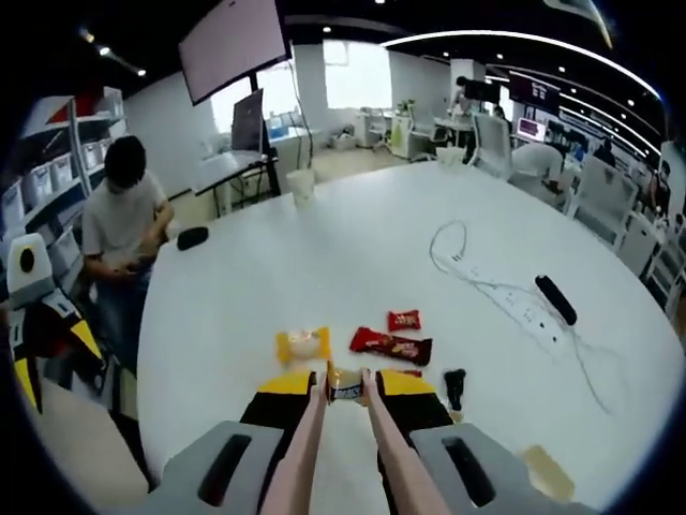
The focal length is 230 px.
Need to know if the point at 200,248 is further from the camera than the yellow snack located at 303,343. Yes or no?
yes
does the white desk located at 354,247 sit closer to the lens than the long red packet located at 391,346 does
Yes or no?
no
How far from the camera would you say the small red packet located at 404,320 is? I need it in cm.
It's about 28.1 cm away.
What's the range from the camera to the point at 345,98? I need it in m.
Looks like 3.952 m.
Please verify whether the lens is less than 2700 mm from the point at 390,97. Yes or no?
no
